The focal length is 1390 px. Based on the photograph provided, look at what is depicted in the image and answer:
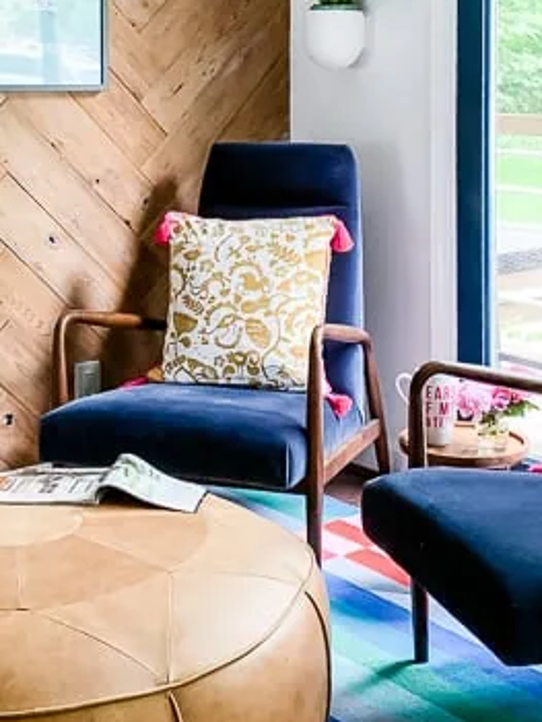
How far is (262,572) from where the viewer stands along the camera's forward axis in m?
2.30

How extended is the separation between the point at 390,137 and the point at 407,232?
0.28 metres

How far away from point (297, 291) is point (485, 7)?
3.03 feet

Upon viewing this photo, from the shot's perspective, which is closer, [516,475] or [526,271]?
[516,475]

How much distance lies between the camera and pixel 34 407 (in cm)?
392

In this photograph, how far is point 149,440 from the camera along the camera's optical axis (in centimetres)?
323

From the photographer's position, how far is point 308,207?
3844 millimetres

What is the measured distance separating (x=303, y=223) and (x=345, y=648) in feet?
4.01

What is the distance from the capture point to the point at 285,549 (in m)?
2.43

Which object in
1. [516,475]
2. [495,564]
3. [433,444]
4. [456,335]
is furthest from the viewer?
[456,335]

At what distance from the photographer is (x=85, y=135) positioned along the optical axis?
12.7ft

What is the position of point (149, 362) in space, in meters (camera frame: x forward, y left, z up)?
(4.11, 0.36, 0.00)

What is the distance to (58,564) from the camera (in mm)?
2219

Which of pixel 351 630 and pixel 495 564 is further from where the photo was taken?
pixel 351 630

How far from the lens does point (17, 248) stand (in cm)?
379

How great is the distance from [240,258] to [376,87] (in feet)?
2.48

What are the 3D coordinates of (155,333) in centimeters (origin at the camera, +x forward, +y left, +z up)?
(414, 34, 8)

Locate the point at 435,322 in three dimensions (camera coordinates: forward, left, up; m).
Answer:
(3.93, -0.46, 0.11)

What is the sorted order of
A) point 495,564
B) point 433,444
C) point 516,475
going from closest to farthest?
point 495,564, point 516,475, point 433,444

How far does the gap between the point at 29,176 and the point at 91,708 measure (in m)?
2.13

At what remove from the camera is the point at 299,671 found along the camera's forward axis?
2.20 meters

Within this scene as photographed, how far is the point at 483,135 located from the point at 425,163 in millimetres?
223
